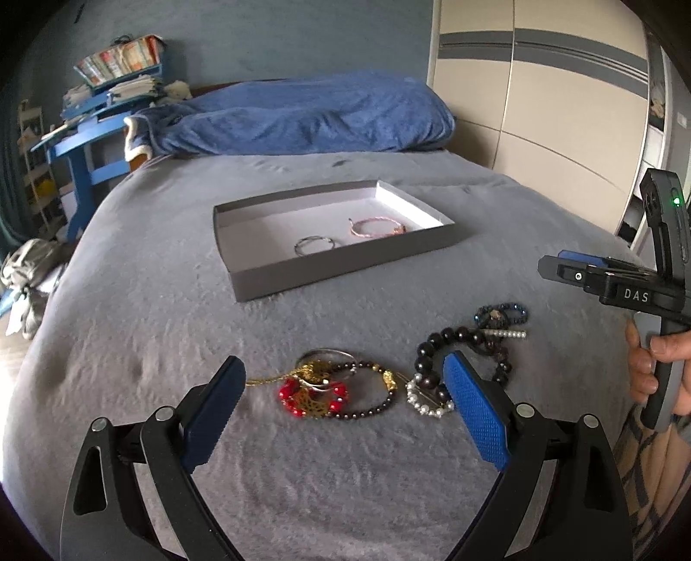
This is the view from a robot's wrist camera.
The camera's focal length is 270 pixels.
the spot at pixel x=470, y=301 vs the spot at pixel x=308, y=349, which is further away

the spot at pixel x=470, y=301

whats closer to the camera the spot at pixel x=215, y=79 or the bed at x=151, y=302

the bed at x=151, y=302

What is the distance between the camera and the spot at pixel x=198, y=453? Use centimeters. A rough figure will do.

6 cm

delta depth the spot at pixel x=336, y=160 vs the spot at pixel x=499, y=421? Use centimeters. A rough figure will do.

67 cm

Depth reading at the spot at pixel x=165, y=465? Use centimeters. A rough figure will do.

4 cm

